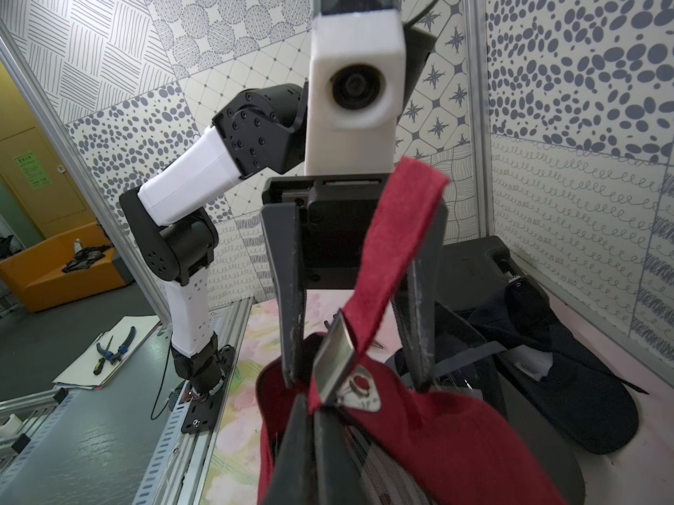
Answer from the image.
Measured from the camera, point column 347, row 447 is 3 in away.
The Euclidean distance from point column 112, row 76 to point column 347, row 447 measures 34 in.
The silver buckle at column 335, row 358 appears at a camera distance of 3 in.
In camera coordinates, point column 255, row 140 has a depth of 9 in.
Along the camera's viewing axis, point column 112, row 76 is 24 in out.
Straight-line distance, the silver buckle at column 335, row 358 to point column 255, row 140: 8 in.
